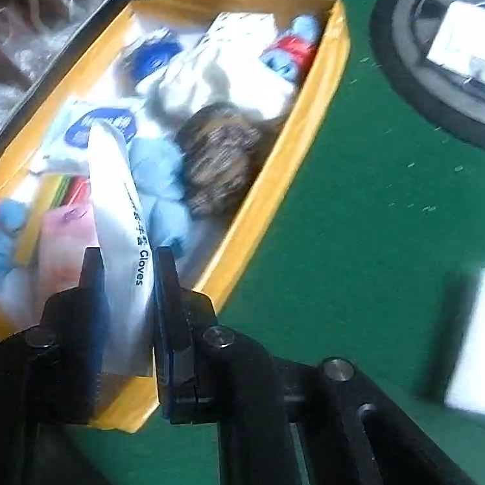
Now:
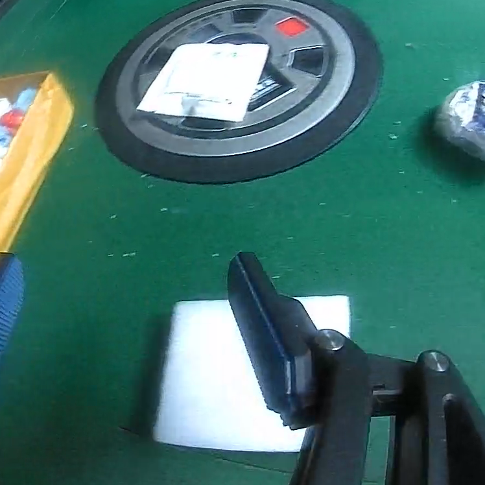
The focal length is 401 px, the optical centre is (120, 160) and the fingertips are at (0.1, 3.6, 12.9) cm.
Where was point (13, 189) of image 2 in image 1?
[309, 118]
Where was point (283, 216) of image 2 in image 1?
out of view
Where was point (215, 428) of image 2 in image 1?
out of view
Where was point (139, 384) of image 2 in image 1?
[433, 343]
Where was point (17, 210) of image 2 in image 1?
[308, 141]
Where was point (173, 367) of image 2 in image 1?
[478, 332]
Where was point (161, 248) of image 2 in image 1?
[457, 208]
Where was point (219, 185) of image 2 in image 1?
out of view
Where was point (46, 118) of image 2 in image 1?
[335, 47]
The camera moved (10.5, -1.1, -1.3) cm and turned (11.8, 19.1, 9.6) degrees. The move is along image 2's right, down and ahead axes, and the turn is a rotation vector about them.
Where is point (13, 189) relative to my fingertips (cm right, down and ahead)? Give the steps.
In image 1: (309, 118)
Lens distortion: too large to triangulate
Estimated depth ≈ 26.4 cm
Right of the camera ≈ -7.2 cm
Down from the camera ≈ 1.9 cm
From the fingertips = (right, down, depth) − fingertips = (-7.2, 1.9, 26.4) − (0.1, 3.6, 12.9) = (-7.3, -1.7, 13.5) cm
Between the fingers? no
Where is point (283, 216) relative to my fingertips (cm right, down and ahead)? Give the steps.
In image 1: out of view, so can't triangulate
Estimated depth ≈ 19.8 cm
Right of the camera ≈ 8.6 cm
Down from the camera ≈ 2.9 cm
From the fingertips = (right, down, depth) − fingertips = (8.6, 2.9, 19.8) − (0.1, 3.6, 12.9) = (8.5, -0.7, 6.9) cm
Between the fingers? no
